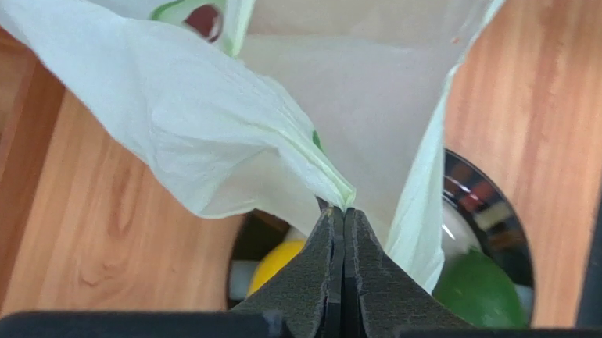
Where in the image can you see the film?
(180, 98)

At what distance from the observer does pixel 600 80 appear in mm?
397

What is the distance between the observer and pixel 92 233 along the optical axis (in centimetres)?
39.4

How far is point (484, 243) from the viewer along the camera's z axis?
37.2cm

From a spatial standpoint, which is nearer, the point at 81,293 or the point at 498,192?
the point at 498,192

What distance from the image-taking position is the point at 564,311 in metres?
0.384

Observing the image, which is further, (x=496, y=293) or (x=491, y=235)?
(x=491, y=235)

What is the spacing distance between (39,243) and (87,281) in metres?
0.046

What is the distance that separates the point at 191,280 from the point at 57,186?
0.123 m

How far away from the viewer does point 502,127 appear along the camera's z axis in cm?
39.5

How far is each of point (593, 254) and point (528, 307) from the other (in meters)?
0.089

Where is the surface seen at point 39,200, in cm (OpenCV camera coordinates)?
(-19.4, 2.3, 39.7)

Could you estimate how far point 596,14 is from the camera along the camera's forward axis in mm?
401

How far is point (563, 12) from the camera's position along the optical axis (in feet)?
1.318

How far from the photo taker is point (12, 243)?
382 millimetres

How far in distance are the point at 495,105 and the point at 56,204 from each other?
34.8 centimetres

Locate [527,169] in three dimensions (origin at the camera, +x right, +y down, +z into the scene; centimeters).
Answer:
(18.2, 0.1, 39.3)

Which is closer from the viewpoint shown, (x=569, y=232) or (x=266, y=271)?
(x=266, y=271)
